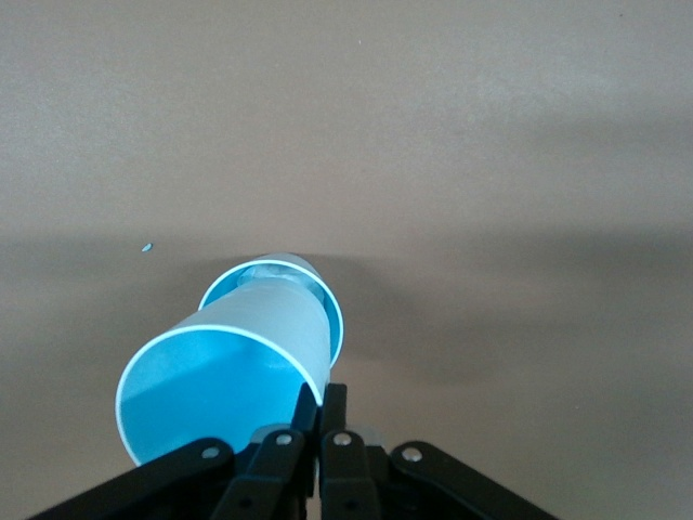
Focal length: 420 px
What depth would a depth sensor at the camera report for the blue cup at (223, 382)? About 19.5 centimeters.
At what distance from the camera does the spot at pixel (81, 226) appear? Close to 27.9 centimeters.
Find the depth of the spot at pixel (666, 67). 28.6 centimeters from the camera.
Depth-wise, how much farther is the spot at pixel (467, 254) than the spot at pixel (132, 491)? Roughly 20.5 centimeters farther from the camera.
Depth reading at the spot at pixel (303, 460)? I'd say 12.2 centimeters.
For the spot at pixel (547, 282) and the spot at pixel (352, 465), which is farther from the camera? That's the spot at pixel (547, 282).
